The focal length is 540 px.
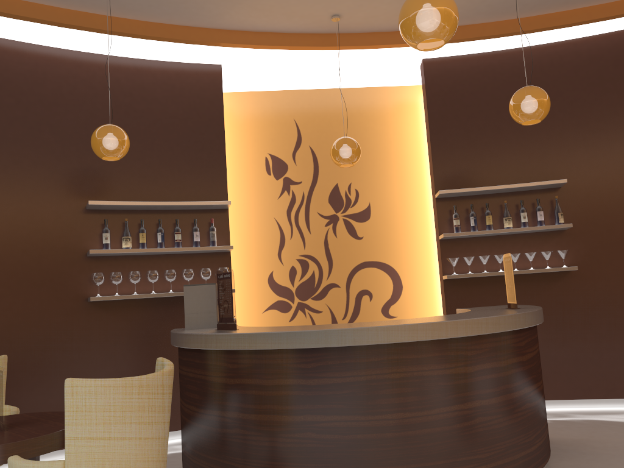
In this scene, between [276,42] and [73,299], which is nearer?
[73,299]

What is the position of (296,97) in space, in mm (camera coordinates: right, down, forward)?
(-189, -1658, 6581)

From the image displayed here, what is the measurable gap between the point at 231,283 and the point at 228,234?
1.93 m

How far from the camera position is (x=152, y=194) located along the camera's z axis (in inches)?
211

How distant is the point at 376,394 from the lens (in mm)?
3039

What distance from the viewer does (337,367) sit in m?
3.07

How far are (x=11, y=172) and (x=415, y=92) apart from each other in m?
4.54

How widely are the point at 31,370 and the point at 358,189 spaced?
154 inches

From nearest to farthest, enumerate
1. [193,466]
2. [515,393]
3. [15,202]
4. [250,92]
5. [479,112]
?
[515,393], [193,466], [15,202], [479,112], [250,92]

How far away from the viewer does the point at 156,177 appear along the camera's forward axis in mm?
5400

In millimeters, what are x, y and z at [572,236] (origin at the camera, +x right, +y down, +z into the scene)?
(2661, 22, 5521)

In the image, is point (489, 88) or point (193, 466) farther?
point (489, 88)

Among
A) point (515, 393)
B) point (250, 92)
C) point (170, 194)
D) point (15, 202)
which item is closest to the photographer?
point (515, 393)

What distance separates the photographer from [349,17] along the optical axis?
5.34 m

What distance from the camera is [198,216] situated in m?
5.49

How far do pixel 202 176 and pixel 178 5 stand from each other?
1617 millimetres

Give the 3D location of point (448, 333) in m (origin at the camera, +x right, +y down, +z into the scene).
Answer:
(0.78, 0.57, 3.10)

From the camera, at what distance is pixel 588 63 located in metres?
5.63

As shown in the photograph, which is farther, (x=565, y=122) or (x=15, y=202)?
(x=565, y=122)

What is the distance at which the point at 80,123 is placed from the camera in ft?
17.0

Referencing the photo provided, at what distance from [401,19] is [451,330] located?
171 cm

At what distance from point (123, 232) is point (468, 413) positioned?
11.5 feet

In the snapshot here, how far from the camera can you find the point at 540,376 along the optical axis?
12.3ft
